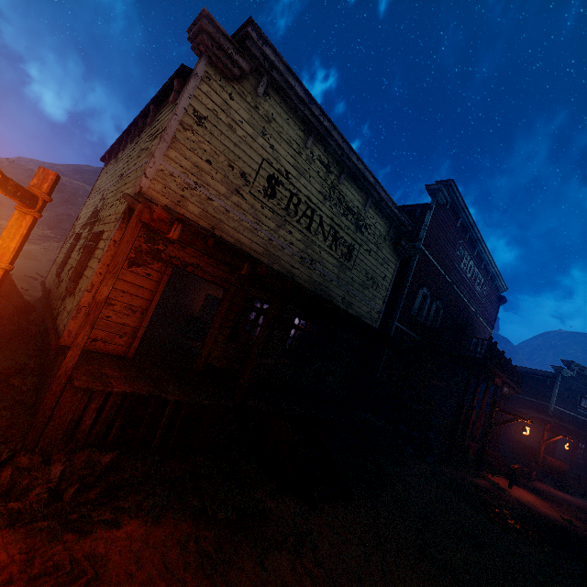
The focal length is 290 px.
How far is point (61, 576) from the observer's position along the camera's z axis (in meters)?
2.57

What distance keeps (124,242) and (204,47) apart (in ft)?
16.3

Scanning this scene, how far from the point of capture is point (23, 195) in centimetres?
284

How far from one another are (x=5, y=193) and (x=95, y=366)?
327 cm

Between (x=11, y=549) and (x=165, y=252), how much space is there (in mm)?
4952

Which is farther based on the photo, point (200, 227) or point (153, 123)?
point (153, 123)

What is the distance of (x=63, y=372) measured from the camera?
400 centimetres

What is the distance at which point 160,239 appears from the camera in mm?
6316

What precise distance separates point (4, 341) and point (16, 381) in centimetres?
233

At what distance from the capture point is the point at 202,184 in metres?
6.74

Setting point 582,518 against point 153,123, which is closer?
point 153,123

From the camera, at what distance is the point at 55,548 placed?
9.09ft

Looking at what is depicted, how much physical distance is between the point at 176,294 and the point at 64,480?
1204 cm

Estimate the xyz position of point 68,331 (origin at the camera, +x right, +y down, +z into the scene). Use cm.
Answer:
(-419, 71, 546)

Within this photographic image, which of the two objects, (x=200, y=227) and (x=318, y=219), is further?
(x=318, y=219)

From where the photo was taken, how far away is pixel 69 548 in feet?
9.34

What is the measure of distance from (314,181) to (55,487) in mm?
8640

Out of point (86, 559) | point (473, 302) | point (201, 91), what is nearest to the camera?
point (86, 559)

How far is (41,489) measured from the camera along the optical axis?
286 centimetres

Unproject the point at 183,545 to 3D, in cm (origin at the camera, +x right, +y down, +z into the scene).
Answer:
(-127, 292, 340)

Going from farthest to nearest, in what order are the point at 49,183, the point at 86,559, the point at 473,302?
the point at 473,302
the point at 49,183
the point at 86,559

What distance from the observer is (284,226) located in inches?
334

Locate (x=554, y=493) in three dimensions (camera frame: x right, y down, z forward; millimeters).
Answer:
(13732, 10546, 15445)
